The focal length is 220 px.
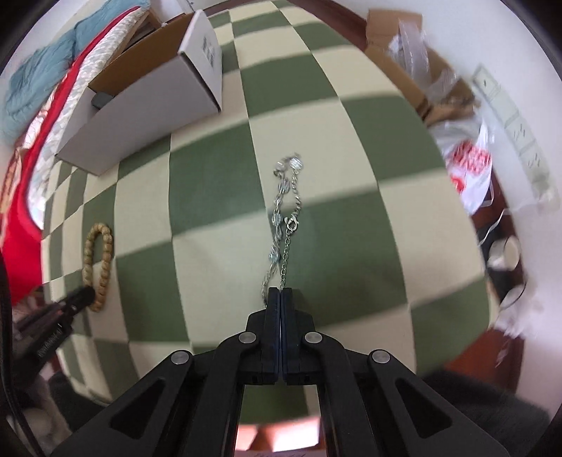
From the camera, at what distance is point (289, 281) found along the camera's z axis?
129 mm

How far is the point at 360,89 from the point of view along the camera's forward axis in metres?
0.14

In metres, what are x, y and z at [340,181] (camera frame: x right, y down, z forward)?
(0.039, -0.037, 0.133)

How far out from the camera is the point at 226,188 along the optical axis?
0.15 m

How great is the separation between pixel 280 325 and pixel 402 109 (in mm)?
180

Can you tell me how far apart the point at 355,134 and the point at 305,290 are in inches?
4.44

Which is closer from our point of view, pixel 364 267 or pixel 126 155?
pixel 364 267

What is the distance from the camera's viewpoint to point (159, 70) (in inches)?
3.80

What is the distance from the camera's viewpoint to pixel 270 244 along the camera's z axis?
135mm

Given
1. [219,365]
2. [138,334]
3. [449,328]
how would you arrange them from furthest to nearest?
[138,334] > [449,328] > [219,365]

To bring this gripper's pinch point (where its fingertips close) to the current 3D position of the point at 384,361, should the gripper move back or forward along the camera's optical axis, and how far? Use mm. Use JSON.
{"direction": "back", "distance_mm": 68}

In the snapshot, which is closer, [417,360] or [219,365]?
[219,365]

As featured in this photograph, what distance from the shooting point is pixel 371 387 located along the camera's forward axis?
2.26 inches

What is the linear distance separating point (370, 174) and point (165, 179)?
0.16 m

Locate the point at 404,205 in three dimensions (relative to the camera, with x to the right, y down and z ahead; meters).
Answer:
(0.081, -0.022, 0.123)

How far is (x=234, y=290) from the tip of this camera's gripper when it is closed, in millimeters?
31

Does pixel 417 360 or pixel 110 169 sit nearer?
pixel 417 360

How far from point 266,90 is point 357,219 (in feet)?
0.43

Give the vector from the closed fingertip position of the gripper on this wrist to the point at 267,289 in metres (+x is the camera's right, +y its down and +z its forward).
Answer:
(-0.008, -0.005, 0.002)

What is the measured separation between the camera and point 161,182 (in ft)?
0.52

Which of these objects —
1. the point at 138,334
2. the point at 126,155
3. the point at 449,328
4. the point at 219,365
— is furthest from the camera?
the point at 126,155

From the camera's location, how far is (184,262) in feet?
0.47

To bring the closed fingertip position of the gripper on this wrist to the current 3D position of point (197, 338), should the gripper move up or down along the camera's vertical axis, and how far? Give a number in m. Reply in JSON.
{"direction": "down", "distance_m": 0.034}

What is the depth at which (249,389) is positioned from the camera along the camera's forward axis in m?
0.12

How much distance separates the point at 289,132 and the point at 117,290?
0.656 ft

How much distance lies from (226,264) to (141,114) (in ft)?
0.47

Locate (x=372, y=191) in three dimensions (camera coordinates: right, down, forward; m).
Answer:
(0.060, -0.031, 0.128)
